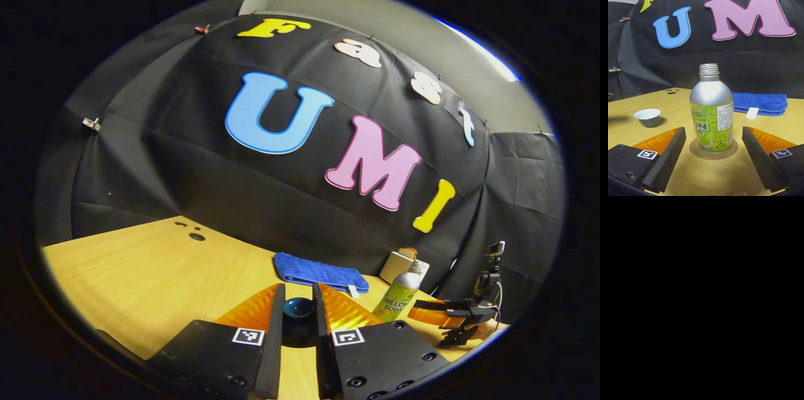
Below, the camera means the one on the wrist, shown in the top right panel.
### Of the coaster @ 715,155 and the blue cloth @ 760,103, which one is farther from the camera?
The blue cloth

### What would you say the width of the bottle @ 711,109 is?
Roughly 6.1cm

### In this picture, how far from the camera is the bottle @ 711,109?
Roughly 14.8cm

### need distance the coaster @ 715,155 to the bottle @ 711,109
Roughly 11.3cm

